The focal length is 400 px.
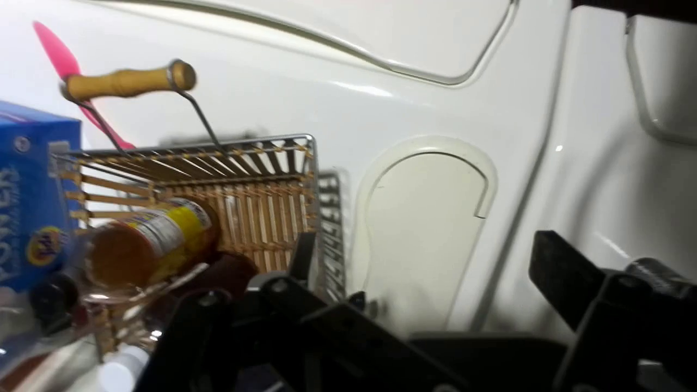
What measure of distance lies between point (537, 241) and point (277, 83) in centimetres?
34.0

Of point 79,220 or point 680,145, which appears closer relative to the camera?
point 680,145

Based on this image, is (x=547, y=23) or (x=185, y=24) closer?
(x=547, y=23)

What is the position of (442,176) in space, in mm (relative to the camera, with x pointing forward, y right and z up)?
(416, 95, 23)

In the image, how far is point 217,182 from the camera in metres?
0.448

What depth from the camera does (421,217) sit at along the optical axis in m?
0.427

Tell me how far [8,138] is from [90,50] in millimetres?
128

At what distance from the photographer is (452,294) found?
43.9cm

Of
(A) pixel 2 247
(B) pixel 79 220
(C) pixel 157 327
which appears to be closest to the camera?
(C) pixel 157 327

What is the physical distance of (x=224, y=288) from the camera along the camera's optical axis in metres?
0.410

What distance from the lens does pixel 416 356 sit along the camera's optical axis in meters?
0.079

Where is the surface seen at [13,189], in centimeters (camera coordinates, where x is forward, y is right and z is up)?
(40.2, -34.0, 0.9)

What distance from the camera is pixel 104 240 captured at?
33.7cm

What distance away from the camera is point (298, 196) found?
44.4cm

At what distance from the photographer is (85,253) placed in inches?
13.16

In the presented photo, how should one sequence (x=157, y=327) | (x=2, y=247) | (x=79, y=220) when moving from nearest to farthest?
(x=157, y=327)
(x=2, y=247)
(x=79, y=220)

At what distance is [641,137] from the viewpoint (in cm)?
38.2

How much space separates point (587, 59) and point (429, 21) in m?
0.155

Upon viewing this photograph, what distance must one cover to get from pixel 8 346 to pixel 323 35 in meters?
0.467

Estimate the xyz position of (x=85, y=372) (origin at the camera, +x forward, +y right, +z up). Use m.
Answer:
(0.480, -0.319, -0.209)

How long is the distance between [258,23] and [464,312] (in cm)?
38.1

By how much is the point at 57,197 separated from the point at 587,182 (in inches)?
22.43
